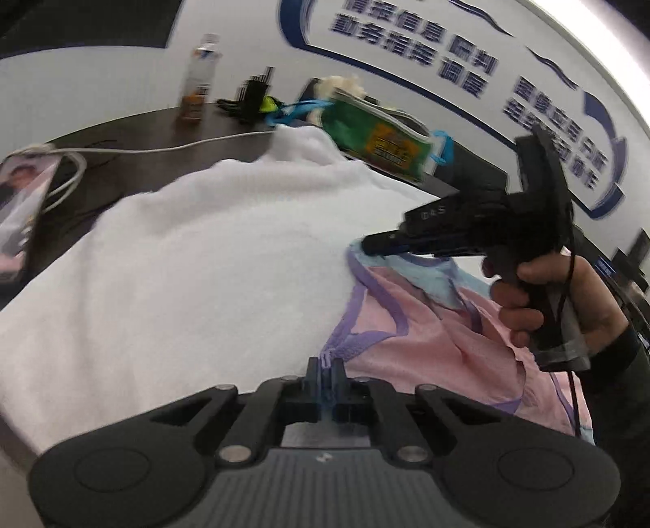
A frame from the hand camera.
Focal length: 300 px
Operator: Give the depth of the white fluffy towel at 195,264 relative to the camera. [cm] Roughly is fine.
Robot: About 21 centimeters.
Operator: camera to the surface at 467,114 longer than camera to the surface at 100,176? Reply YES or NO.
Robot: YES.
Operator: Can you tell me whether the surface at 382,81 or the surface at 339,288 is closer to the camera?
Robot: The surface at 339,288.
